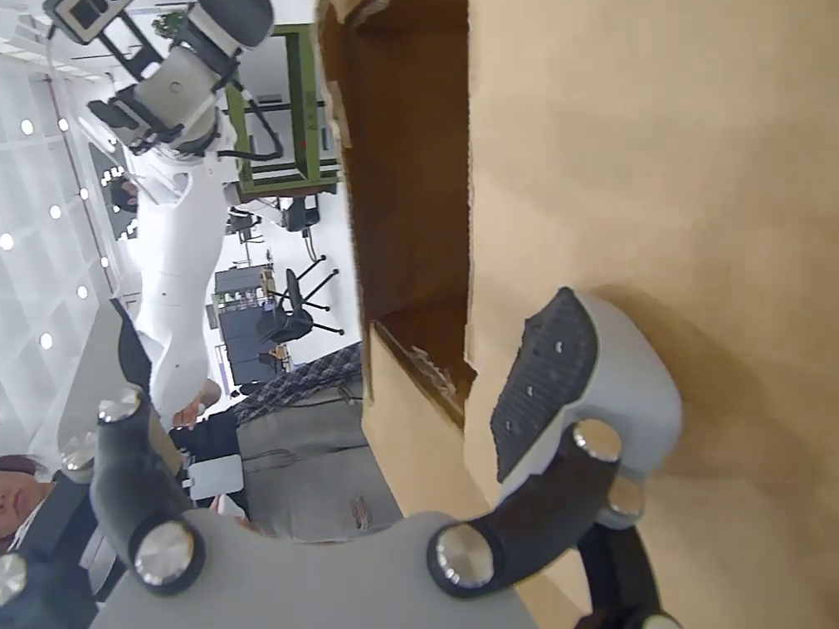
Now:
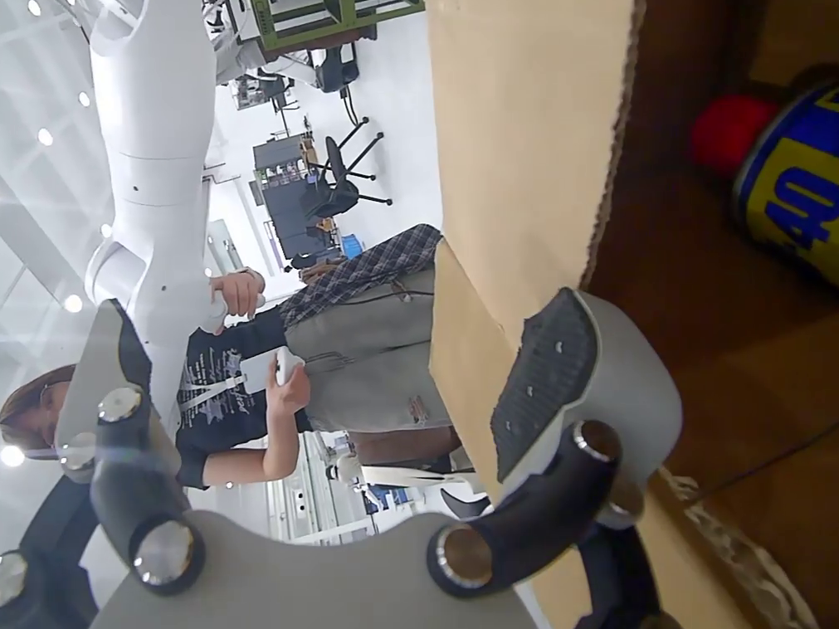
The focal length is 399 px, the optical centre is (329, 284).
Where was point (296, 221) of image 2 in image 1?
[250, 346]
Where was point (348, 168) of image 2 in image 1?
[305, 298]
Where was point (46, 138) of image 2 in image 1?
[6, 242]
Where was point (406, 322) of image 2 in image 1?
[350, 424]
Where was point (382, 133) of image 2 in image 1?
[337, 269]
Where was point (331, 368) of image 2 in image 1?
[279, 465]
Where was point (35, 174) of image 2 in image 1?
out of view
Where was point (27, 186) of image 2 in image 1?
out of view
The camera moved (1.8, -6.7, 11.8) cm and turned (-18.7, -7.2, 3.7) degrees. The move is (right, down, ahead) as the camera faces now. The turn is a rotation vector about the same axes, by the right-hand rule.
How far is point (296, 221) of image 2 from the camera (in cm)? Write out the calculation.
In image 1: (250, 346)
Lens distortion: small
Without the rotation = (250, 346) rotated by (18.7, 7.2, -3.7) degrees = (301, 218)
Shift in x = 301 − 296 = 5 px, too small to triangulate
Depth ≈ 413.1 cm
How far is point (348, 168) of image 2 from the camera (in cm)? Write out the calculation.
In image 1: (305, 298)
Lens distortion: small
Without the rotation = (305, 298) rotated by (18.7, 7.2, -3.7) degrees = (352, 164)
Shift in x = 352 − 348 = 4 px, too small to triangulate
Depth ≈ 361.7 cm
